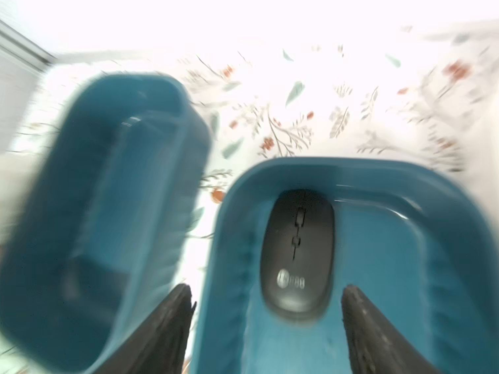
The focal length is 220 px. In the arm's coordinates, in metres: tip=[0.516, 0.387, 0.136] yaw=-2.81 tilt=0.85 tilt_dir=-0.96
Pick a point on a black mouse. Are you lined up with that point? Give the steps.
Black mouse: at (296, 252)
Going straight down, the gripper lands at: (300, 282)
Gap right in the image ≈ -0.002 m
Gap up in the image ≈ 0.021 m
Image right, in the arm's axes = (cos(yaw), sin(yaw)) = (cos(-2.81), sin(-2.81)) = (-0.946, -0.326)
Image up, in the arm's axes = (-sin(yaw), cos(yaw)) = (0.326, -0.946)
Move = gap right * image right + gap up * image up = -0.002 * (-0.946, -0.326) + 0.021 * (0.326, -0.946) = (0.009, -0.019) m
Target = tip + move = (0.516, 0.387) + (0.009, -0.019) = (0.525, 0.368) m
Length of the move = sqrt(0.009^2 + (-0.019)^2) = 0.021 m
Lined up (within 0.02 m)? 0.021 >= 0.02, so no
